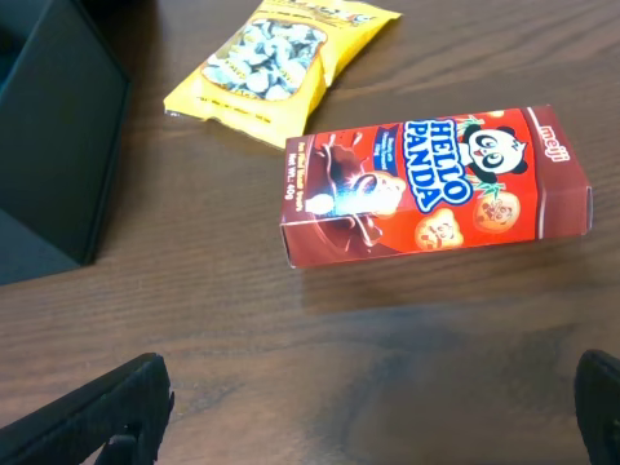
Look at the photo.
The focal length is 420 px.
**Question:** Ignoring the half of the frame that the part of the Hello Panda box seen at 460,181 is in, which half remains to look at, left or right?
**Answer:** Left.

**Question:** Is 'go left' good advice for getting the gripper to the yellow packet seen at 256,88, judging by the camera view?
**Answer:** Yes.

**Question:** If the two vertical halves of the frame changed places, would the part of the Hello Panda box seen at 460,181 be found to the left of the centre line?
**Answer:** Yes.

